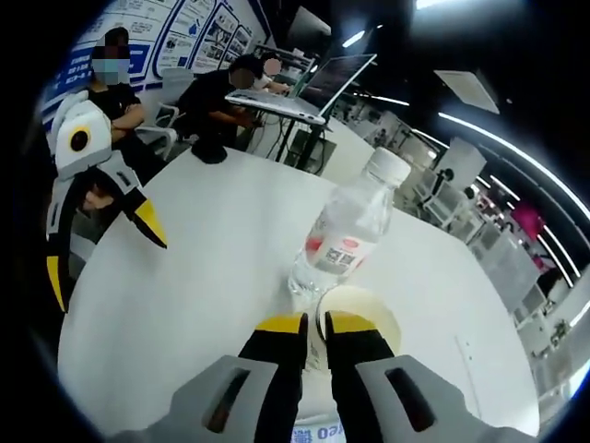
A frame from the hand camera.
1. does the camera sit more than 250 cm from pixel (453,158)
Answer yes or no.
yes
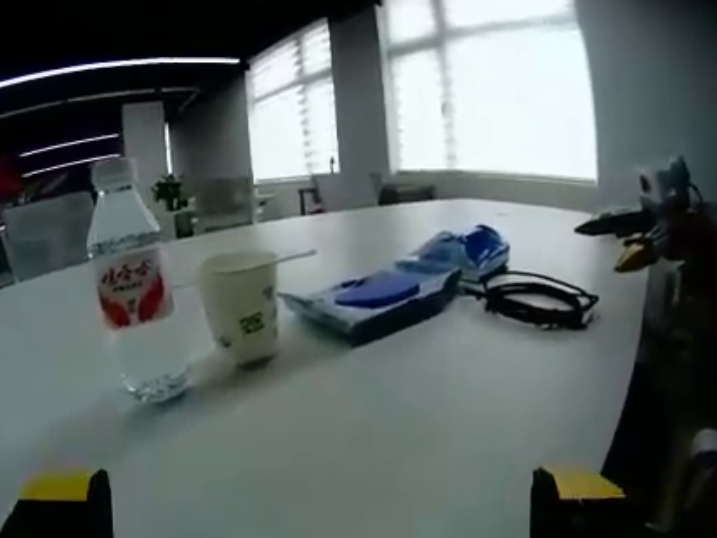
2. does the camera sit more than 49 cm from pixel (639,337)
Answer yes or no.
no
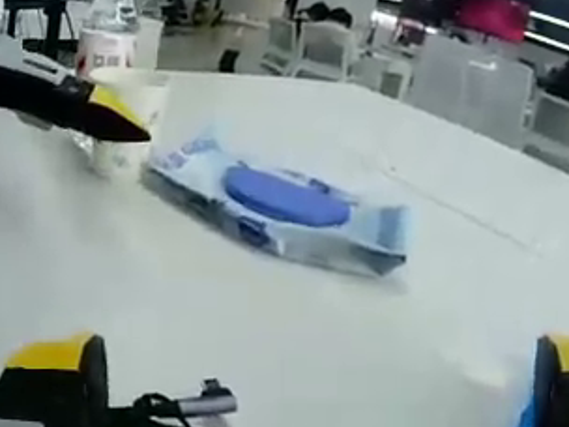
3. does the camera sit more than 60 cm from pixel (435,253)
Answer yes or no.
no
